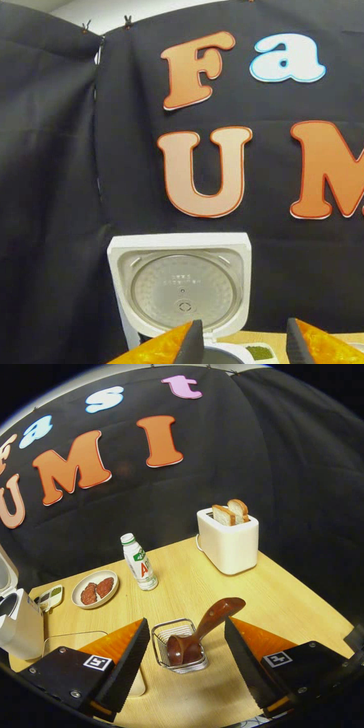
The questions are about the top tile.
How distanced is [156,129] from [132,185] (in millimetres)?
258

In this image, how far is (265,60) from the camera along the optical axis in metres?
0.727

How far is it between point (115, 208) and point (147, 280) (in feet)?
2.114

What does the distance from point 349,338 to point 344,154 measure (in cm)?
59.9

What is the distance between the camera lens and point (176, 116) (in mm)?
884

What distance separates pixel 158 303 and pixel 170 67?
0.864 meters

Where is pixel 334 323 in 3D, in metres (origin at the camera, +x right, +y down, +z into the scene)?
(0.458, 0.493, 0.601)

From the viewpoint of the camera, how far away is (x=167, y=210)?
3.000ft

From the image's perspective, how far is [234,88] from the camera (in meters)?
0.780

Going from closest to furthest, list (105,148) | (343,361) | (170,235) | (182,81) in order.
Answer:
(343,361) → (170,235) → (182,81) → (105,148)

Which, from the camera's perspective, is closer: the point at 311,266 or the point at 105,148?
the point at 311,266

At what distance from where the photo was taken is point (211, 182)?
820mm

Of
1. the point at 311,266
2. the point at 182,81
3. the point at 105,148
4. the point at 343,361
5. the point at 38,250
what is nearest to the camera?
the point at 343,361

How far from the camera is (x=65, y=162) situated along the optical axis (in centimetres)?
89.7

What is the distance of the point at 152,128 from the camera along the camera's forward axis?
0.938 m

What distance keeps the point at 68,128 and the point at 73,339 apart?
2.874 ft

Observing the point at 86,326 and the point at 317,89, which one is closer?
the point at 317,89

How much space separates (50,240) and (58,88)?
0.616 metres

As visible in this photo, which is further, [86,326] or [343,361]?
[86,326]

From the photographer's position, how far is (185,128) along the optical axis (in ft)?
2.842

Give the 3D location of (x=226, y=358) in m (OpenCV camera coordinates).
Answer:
(0.064, 0.359, 0.374)

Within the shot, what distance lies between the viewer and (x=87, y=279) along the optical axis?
3.006 ft

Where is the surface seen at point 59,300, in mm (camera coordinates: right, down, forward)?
(-458, 433, 764)
